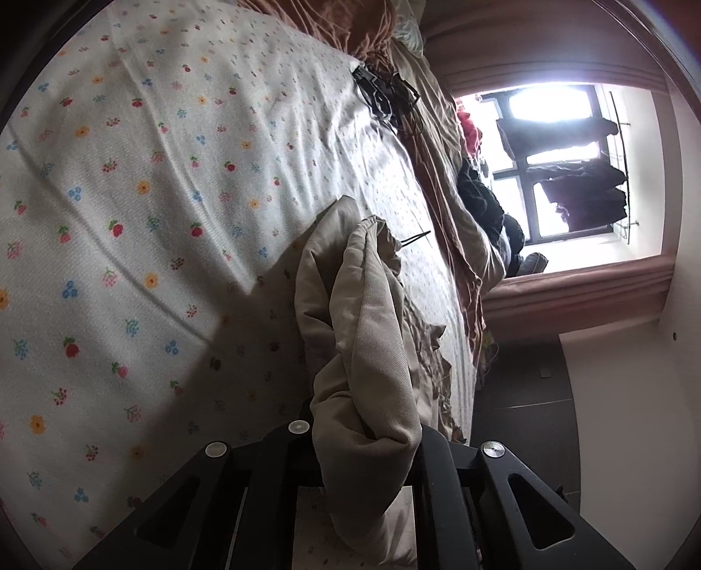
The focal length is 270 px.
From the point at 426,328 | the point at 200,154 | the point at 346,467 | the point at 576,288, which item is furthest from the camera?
the point at 576,288

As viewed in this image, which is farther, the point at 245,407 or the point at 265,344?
the point at 265,344

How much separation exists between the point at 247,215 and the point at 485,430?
78.47 inches

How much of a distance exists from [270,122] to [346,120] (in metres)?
0.217

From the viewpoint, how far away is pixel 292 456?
0.232 feet

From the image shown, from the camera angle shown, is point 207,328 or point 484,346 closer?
point 207,328

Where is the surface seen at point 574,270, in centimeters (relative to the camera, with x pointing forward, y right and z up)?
(140.7, 158.3, 23.8)

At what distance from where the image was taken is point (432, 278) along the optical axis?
636 millimetres

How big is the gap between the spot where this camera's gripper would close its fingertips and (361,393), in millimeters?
53

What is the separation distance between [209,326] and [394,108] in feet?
2.502

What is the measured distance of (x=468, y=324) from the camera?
3.225 feet

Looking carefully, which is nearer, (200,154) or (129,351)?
(129,351)

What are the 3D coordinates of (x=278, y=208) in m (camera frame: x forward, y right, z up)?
(0.178, -0.052, 0.069)

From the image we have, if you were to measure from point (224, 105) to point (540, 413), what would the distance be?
2.154 m

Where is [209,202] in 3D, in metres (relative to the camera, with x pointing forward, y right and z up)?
(0.126, -0.079, 0.056)

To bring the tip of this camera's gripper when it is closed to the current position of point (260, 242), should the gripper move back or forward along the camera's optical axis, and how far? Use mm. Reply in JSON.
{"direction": "forward", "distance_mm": 27}

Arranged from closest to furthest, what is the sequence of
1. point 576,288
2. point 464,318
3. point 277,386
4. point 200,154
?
1. point 200,154
2. point 277,386
3. point 464,318
4. point 576,288

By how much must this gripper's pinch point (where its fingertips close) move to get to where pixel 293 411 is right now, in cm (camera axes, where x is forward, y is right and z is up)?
(3.5, -3.8, -3.7)

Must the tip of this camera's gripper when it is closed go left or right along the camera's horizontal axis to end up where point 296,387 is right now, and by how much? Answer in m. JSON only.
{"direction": "left", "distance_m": 0.037}

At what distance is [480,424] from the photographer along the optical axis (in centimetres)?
163.7

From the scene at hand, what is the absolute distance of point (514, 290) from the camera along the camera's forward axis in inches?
63.36

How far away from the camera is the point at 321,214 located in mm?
237

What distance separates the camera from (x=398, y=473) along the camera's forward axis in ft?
0.211

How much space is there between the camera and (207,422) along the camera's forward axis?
10.9 centimetres

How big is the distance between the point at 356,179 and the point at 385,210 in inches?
4.26

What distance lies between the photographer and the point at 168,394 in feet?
0.310

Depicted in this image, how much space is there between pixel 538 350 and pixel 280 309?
2363 mm
